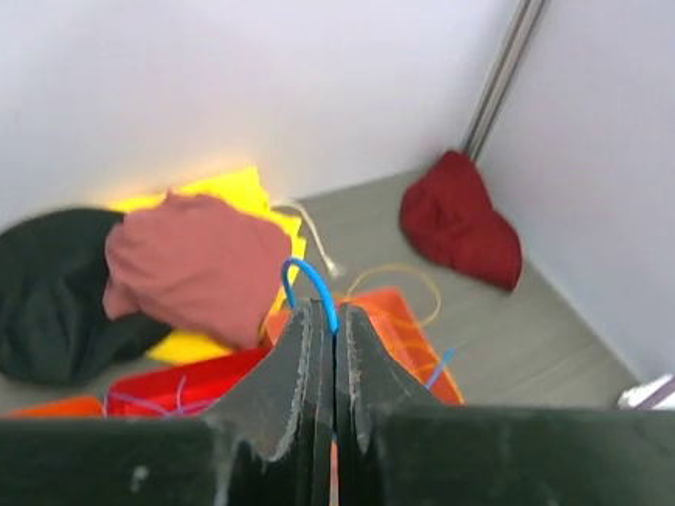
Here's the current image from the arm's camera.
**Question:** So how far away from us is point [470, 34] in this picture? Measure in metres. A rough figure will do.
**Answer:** The depth is 0.88 metres.

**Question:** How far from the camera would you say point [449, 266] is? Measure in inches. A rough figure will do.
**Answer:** 36 inches, roughly.

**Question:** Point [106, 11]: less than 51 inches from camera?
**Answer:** Yes

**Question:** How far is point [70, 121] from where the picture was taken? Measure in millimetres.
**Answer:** Close to 658 millimetres.

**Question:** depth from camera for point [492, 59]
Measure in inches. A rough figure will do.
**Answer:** Around 37 inches.

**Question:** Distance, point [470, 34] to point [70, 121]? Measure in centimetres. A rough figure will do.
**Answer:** Looks like 56 centimetres.

